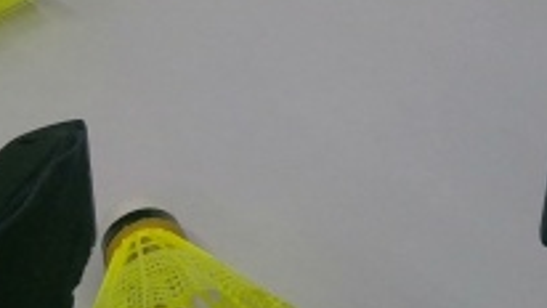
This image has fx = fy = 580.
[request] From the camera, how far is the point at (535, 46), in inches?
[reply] Close to 12.5 in.
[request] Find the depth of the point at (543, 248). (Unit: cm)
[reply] Approximately 22.5 cm.
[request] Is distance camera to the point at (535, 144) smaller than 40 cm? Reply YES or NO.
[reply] YES
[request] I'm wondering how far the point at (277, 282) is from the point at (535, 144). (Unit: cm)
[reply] approx 14.0 cm
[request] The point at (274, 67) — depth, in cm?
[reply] Looks like 28.6 cm.
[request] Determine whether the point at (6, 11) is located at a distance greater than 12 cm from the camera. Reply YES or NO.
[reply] YES
